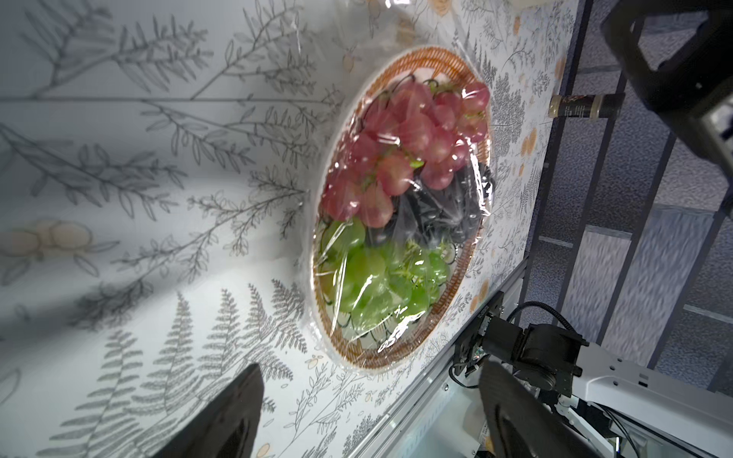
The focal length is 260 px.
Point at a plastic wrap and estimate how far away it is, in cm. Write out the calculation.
Position in the image: (403, 188)
Endpoints: (332, 358), (460, 56)
Apparent size = √((460 - 332)² + (358 - 56)²) = 328 px
True size ≈ 17.5 cm
Distance = focal length · true size / apparent size = 260 · 17.5 / 328 = 13.9 cm
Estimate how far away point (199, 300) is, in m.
0.119
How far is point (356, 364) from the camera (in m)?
0.148
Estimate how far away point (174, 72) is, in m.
0.095
